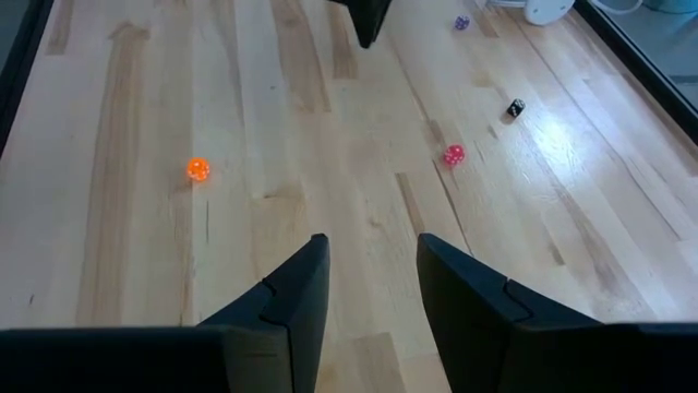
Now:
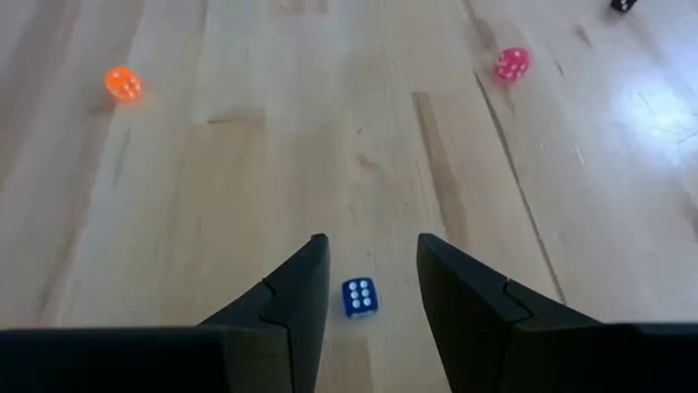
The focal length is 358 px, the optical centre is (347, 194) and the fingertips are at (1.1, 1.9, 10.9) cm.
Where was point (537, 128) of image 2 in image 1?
[471, 197]
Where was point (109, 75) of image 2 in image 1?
[191, 165]
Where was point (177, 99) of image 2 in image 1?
[237, 180]
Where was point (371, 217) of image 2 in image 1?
[382, 260]
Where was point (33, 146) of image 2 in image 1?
[138, 218]
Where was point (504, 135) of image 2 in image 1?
[452, 202]
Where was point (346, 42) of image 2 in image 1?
[347, 135]
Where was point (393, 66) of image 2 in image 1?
[381, 153]
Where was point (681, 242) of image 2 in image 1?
[550, 269]
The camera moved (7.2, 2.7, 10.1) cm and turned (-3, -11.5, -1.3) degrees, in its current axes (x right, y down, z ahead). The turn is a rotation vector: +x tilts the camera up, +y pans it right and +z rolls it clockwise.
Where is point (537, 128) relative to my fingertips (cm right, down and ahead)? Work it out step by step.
In image 1: (471, 197)
Lens distortion: small
With the camera's turn undone = (471, 197) rotated by (3, 11.5, 1.3) degrees = (559, 182)
Disparity in y = 182 - 128 = 54 px
Pixels from centre = 182 - 194 = -12 px
Depth = (focal length * move down - pixels from centre * move ahead) / disparity = (358 * 2.7 - (-12) * 10.1) / 54 = (966.6 - (-121.2)) / 54 = 1087.8 / 54 = 20.1 cm
Right of the camera = (x - centre x) * depth / focal length = (537 - 347) * 20.1 / 358 = 10.7 cm
Down from the camera = (y - centre y) * depth / focal length = (128 - 194) * 20.1 / 358 = -3.7 cm
From the fingertips = (right, down, depth) - fingertips = (10.7, -3.7, 20.1) - (1.1, 1.9, 10.9) = (9.6, -5.6, 9.2) cm
Between the fingers? no
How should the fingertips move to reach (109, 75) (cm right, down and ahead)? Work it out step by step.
In image 1: (191, 165)
Lens distortion: small
With the camera's turn undone = (191, 165) rotated by (3, 11.5, 1.3) degrees = (271, 146)
Disparity in x = 271 - 109 = 162 px
Pixels from centre = 271 - 347 = -76 px
Depth = (focal length * move right - pixels from centre * move ahead) / disparity = (358 * 7.2 - (-76) * 10.1) / 162 = (2577.6 - (-767.6)) / 162 = 3345.2 / 162 = 20.6 cm
Right of the camera: about -13.9 cm
Down from the camera: about -6.9 cm
From the fingertips = (right, down, depth) - fingertips = (-13.9, -6.9, 20.6) - (1.1, 1.9, 10.9) = (-15.0, -8.8, 9.7) cm
Between the fingers? no
